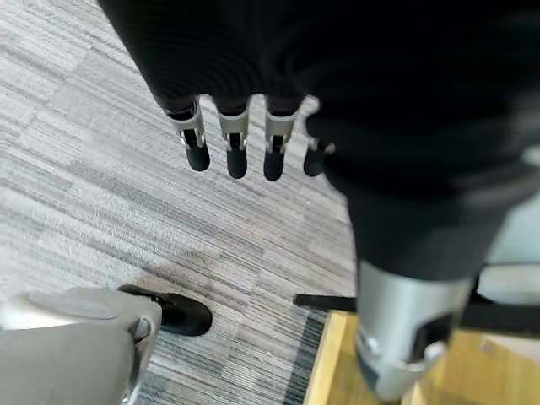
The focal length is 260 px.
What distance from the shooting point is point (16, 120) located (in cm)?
45.0

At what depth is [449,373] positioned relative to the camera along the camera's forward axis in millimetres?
264

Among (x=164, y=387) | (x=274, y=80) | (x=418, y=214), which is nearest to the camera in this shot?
(x=418, y=214)

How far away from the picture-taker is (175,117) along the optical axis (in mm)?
130

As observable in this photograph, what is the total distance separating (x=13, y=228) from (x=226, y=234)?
1.129 feet

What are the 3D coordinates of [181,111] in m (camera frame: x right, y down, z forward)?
(-0.044, -0.049, 0.122)

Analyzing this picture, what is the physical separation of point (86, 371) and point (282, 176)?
0.484 m

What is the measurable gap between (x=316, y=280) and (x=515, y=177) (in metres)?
0.530

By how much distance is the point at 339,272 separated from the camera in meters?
0.573

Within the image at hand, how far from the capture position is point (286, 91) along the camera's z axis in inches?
2.94

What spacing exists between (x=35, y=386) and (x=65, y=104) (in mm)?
535

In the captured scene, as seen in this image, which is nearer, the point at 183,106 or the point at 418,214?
the point at 418,214

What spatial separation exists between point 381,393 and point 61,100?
2.109 ft

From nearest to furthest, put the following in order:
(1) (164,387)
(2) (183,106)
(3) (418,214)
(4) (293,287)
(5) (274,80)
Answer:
(3) (418,214)
(5) (274,80)
(2) (183,106)
(1) (164,387)
(4) (293,287)

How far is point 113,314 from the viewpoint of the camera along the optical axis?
9.13 inches

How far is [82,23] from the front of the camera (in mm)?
513

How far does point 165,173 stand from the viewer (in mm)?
509

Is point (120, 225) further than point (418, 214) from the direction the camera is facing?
Yes

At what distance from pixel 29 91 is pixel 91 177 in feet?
0.629

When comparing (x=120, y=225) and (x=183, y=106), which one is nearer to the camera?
(x=183, y=106)

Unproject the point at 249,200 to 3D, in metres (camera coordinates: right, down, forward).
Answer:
(-0.058, -0.036, 0.547)

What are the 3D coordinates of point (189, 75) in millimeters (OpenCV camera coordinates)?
(-24, -38, 70)

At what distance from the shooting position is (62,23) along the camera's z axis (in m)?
0.502
